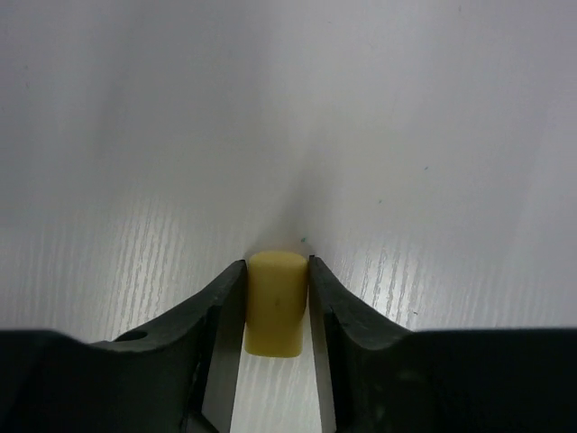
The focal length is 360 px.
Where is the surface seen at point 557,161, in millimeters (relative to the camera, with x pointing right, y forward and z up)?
(111, 146, 24)

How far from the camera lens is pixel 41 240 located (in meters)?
0.154

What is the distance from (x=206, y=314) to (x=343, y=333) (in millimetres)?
34

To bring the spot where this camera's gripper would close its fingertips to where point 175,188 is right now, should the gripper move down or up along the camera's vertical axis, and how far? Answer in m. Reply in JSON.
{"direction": "up", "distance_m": 0.032}

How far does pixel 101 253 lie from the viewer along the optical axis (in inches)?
6.05

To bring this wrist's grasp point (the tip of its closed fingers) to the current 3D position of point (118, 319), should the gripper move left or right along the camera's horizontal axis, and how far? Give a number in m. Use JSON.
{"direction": "left", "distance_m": 0.071}

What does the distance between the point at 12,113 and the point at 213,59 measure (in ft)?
0.290

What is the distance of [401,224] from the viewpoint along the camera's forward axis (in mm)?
150

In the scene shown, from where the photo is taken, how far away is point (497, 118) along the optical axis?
0.473 ft

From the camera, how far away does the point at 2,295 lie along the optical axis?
157 millimetres

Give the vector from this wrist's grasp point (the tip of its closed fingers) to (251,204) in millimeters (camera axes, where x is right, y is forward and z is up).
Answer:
(-11, 1, 25)

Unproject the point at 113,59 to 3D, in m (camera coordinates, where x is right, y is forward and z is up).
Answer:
(-0.073, 0.145, 0.066)

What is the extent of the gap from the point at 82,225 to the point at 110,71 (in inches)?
2.59

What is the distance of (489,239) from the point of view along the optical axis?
0.149 m

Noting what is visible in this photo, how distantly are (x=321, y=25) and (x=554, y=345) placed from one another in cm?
14.2

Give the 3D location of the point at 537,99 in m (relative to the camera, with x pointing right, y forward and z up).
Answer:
(0.101, 0.143, 0.049)

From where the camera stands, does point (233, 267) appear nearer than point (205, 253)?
Yes

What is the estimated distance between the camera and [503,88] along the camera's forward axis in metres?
0.143

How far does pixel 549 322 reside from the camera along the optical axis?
0.153m

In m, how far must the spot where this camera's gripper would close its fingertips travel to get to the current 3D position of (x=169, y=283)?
0.049

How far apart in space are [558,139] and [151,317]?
18.8 cm

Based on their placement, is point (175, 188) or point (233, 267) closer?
point (233, 267)

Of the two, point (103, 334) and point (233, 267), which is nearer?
point (233, 267)

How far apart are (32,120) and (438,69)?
17.0 centimetres

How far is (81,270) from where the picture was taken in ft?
0.508
